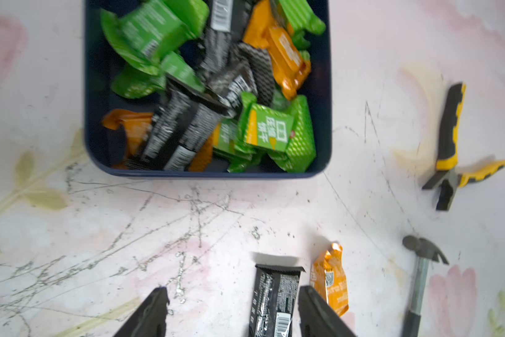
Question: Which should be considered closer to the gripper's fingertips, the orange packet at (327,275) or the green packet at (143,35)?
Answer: orange packet

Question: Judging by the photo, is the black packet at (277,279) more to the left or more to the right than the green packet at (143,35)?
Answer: right

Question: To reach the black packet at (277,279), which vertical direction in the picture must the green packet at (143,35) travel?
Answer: down

